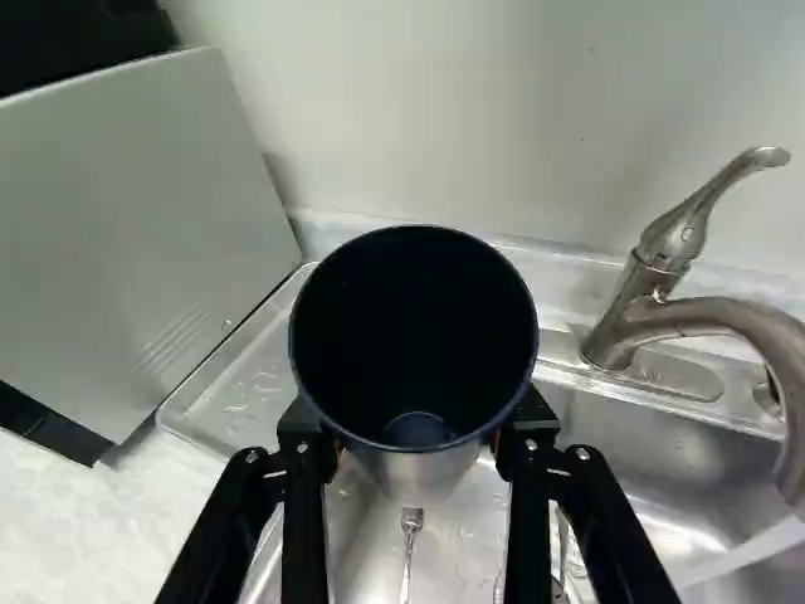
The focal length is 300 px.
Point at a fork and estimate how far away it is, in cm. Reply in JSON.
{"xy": [410, 549], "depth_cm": 43.2}
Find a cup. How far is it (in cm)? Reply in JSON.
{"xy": [413, 334], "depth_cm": 16.2}
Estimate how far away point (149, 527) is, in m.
0.293
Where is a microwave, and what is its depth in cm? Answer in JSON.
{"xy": [138, 227], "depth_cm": 29.2}
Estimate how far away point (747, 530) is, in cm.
37.0
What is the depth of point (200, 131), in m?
0.324
